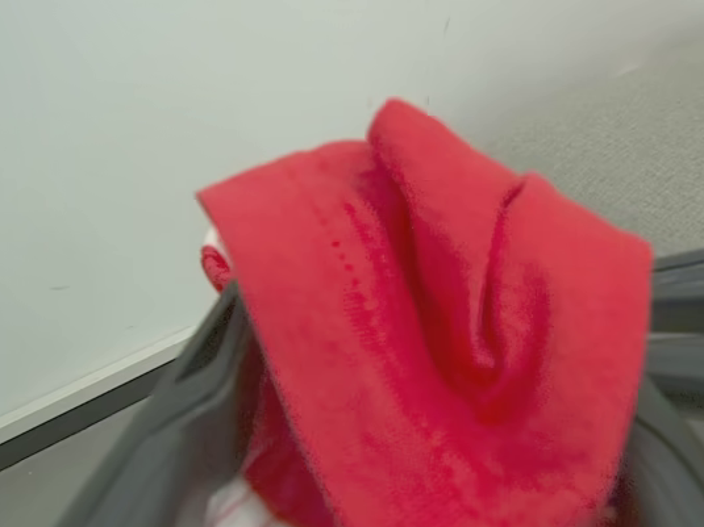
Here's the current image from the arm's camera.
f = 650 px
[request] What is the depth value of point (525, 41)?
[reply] 88.3 cm
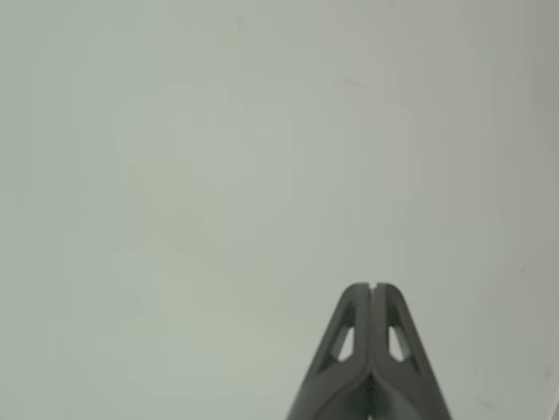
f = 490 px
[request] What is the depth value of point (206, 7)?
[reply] 59.2 cm
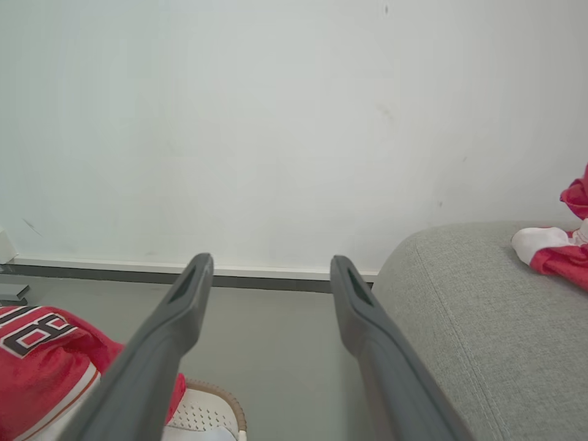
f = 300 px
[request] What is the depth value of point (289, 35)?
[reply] 52.1 cm
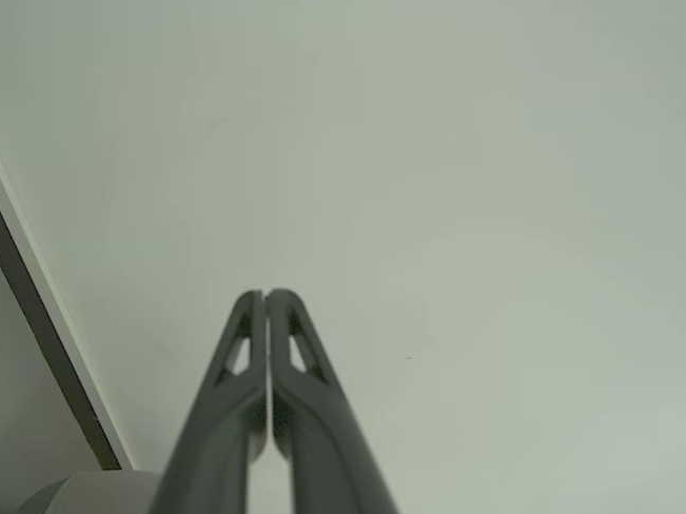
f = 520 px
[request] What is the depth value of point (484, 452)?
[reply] 95.2 cm
